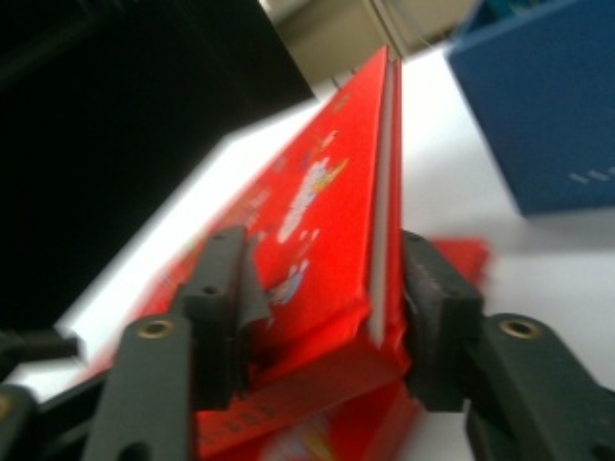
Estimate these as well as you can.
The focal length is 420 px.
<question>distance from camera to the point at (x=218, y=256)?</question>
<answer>3.5 in</answer>
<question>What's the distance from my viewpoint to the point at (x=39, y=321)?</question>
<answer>40.4 in</answer>
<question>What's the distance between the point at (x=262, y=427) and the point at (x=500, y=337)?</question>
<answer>2.1 in</answer>
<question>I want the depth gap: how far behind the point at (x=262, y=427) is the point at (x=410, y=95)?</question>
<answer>11.7 in</answer>
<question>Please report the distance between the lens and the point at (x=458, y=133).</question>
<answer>11.6 in</answer>
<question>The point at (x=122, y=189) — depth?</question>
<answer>49.5 in</answer>
